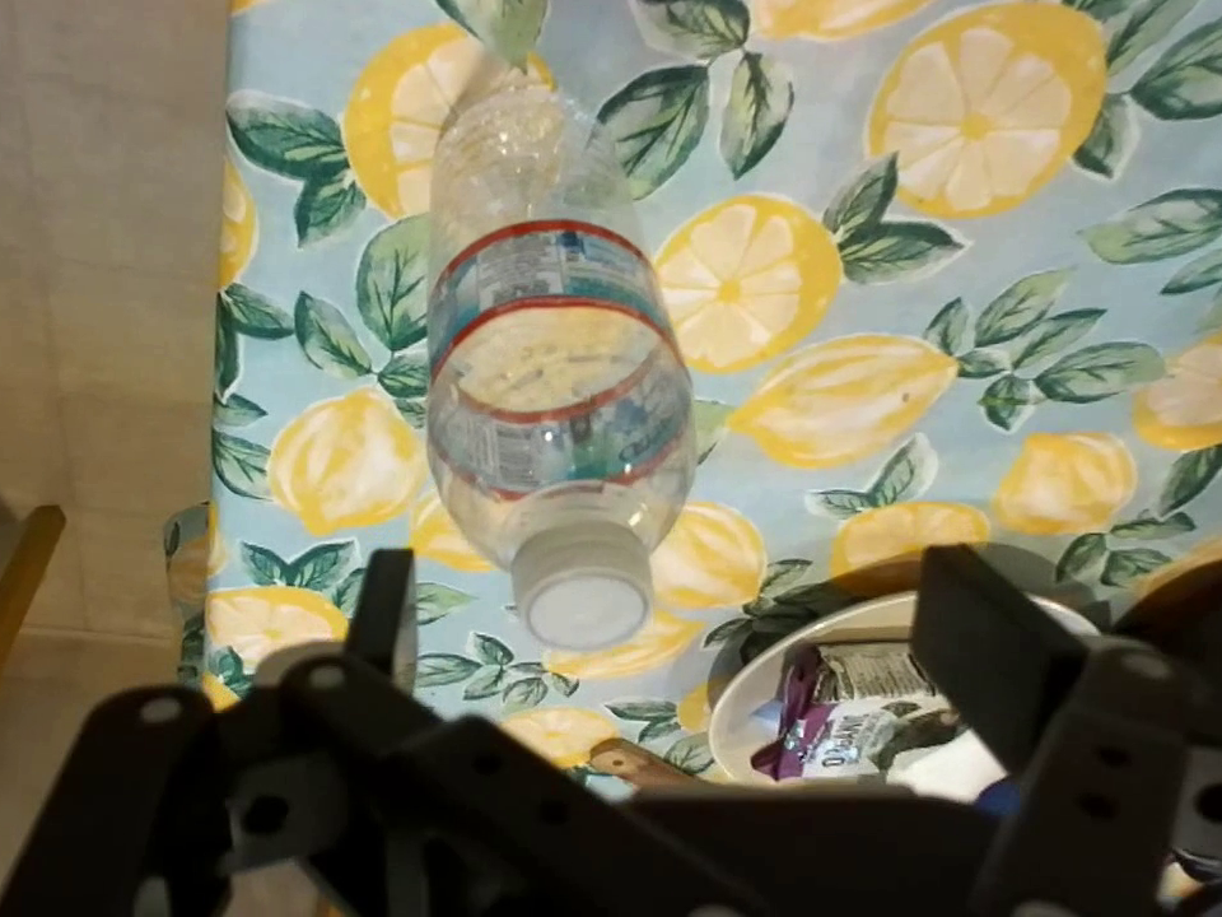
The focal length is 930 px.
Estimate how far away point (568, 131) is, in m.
0.282
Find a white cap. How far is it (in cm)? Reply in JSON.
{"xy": [583, 583], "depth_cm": 18.3}
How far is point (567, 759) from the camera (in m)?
0.604
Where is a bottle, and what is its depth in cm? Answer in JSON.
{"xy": [560, 392], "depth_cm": 20.3}
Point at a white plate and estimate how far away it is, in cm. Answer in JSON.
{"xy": [741, 734], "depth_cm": 53.6}
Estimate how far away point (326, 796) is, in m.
0.115
